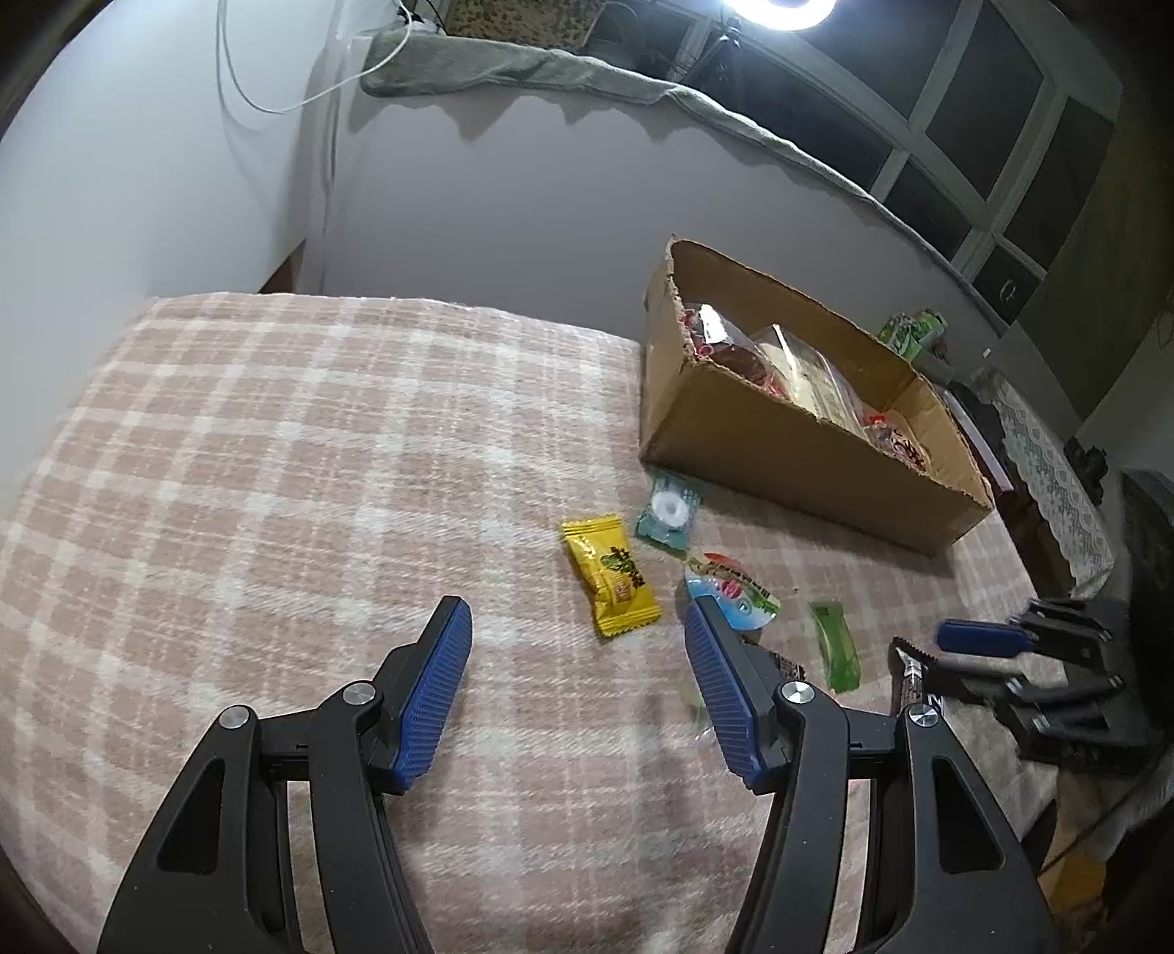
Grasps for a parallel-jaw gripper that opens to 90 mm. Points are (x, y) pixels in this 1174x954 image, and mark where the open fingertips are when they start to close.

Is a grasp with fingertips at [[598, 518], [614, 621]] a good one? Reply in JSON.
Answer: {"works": false, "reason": "slips"}

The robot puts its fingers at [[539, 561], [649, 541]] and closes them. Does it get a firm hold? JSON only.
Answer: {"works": true}

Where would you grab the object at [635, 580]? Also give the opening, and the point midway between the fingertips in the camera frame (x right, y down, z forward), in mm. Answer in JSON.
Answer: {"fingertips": [[552, 584], [655, 558]], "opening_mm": 47, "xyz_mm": [11, 32, 172]}

